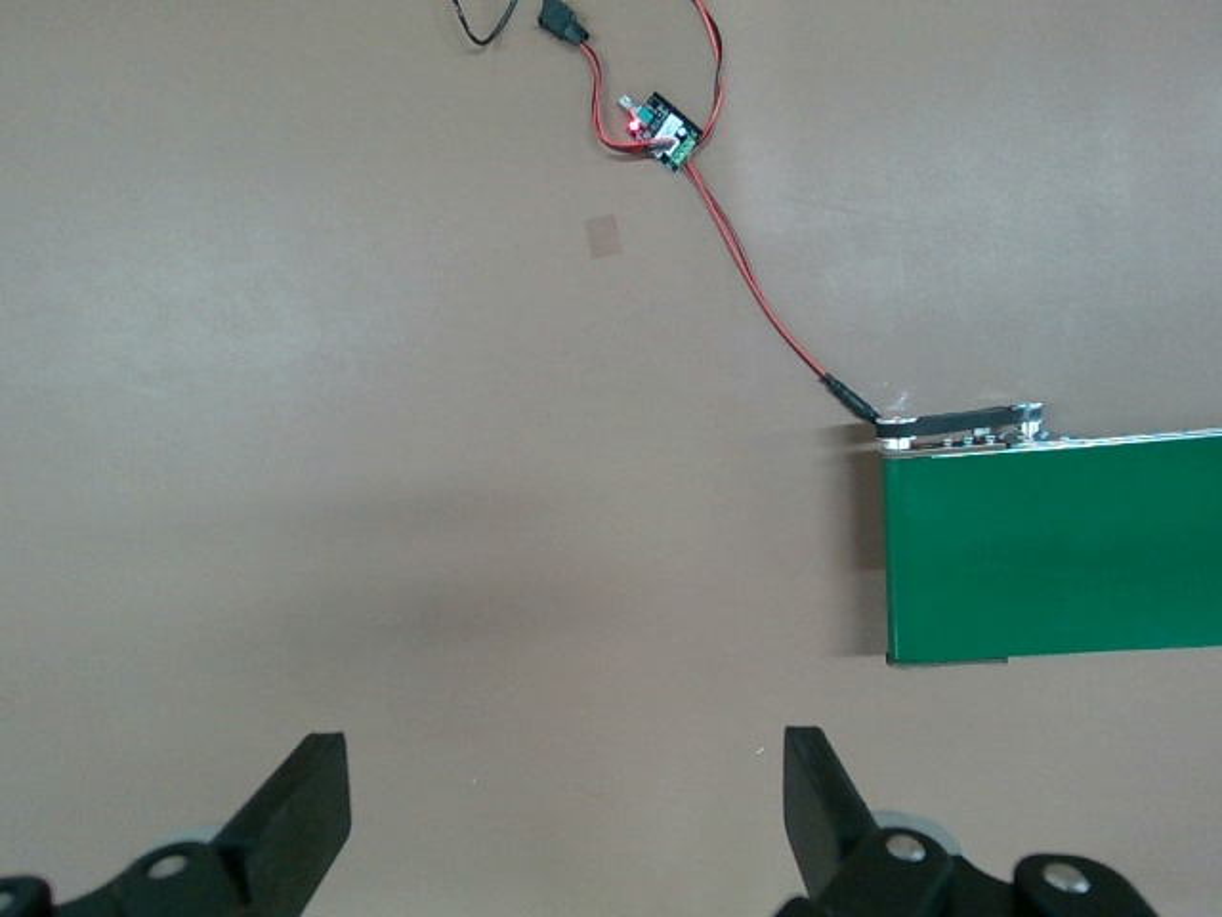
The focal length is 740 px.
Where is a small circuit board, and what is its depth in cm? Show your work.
Pixel: (655, 119)
Opposite edges: (625, 96), (689, 153)
Apparent size = √((689 − 625)² + (153 − 96)²) = 86 px
True size ≈ 6.4 cm
Depth = focal length × true size / apparent size = 740 × 6.4 / 86 = 55.1 cm
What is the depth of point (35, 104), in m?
0.579
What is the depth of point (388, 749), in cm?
64.4
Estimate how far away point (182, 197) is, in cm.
58.3
